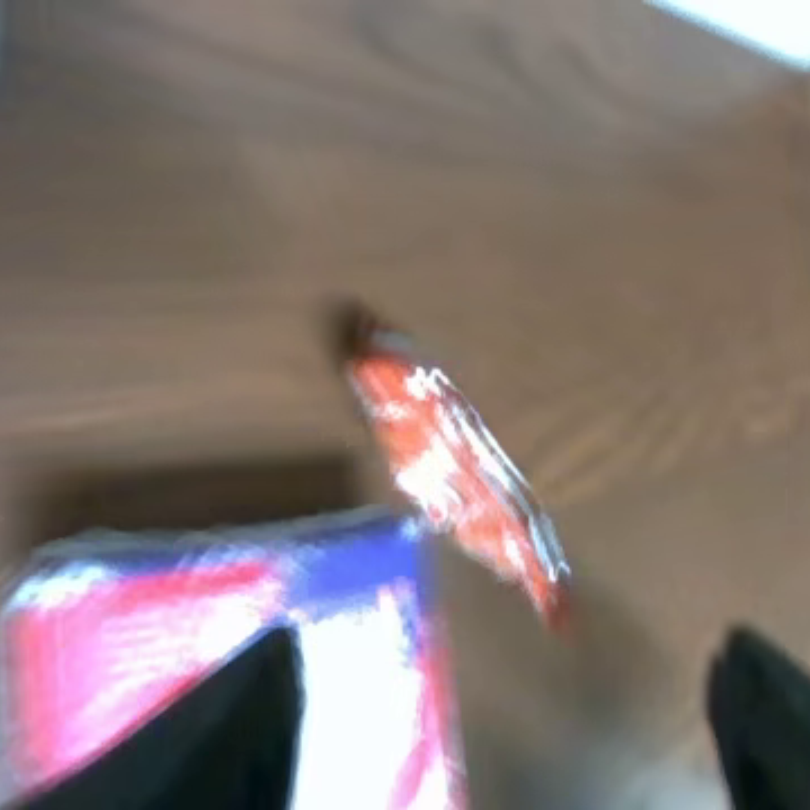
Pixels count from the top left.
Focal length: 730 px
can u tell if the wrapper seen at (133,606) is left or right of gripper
left
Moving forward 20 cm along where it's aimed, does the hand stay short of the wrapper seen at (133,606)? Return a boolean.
false
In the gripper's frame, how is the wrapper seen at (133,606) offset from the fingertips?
left 10.3 cm, down 6.8 cm, forward 8.8 cm
